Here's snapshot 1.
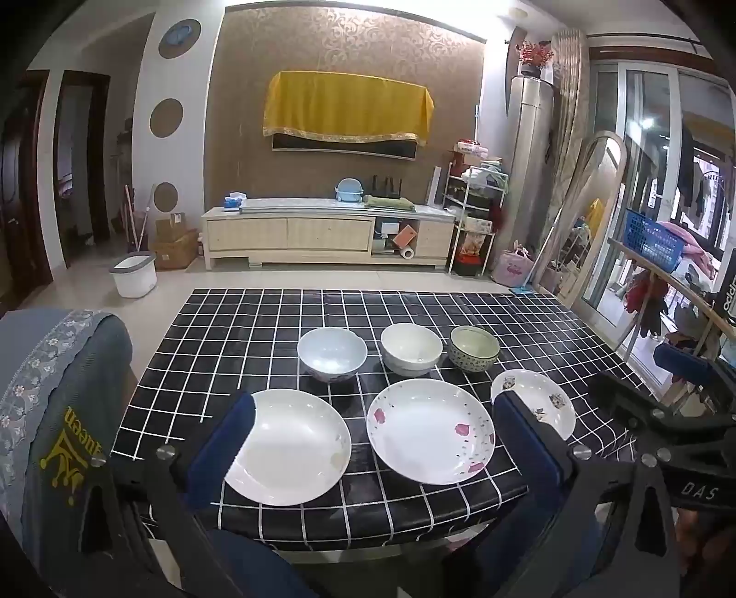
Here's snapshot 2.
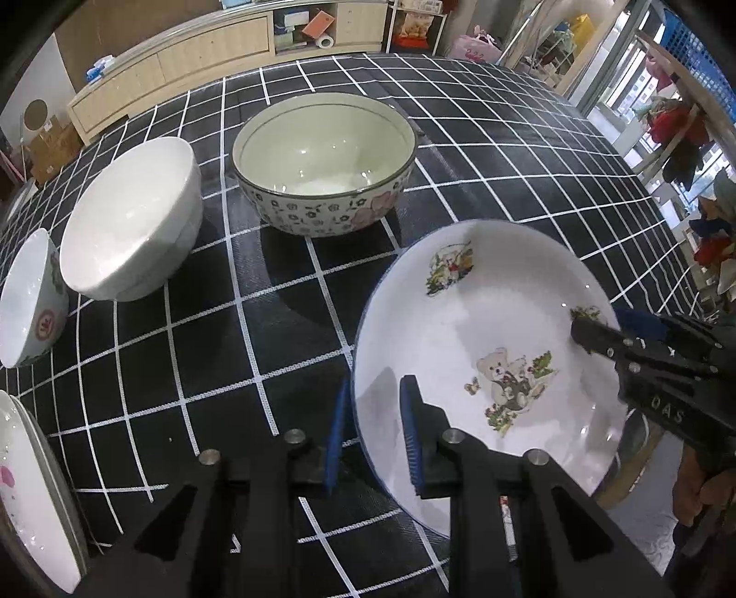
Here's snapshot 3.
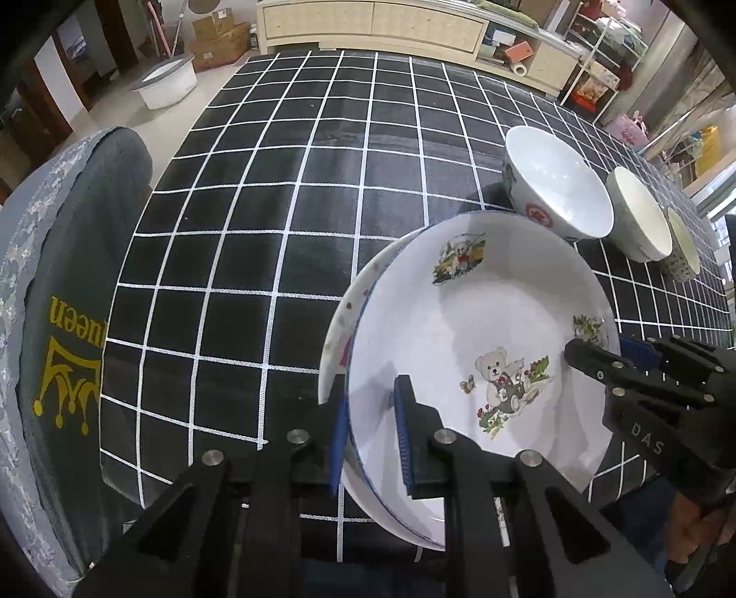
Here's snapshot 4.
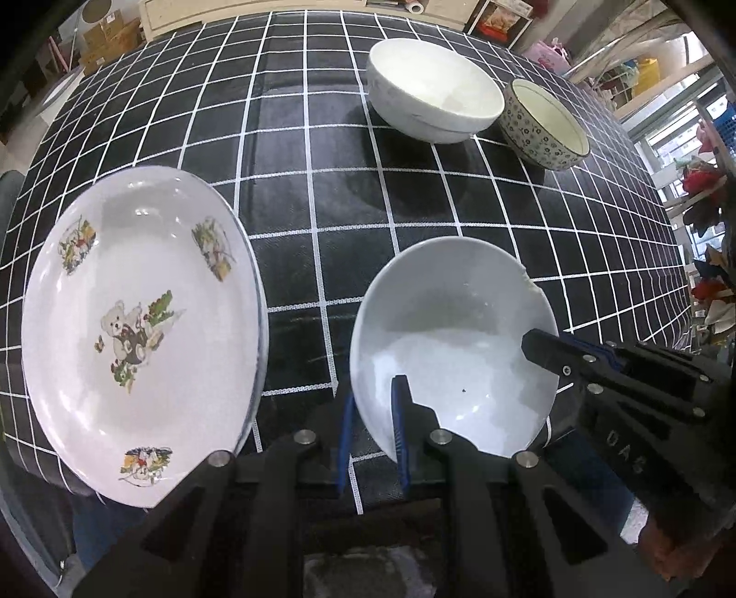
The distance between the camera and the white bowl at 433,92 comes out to 0.193 metres.
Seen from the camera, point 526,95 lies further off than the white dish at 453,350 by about 0.040 metres.
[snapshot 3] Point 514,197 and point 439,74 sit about 0.279 metres from each other.
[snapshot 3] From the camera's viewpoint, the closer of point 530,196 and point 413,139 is point 530,196.
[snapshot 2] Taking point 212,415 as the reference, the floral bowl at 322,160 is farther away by 0.045 metres.
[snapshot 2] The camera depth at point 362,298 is 0.166 metres.
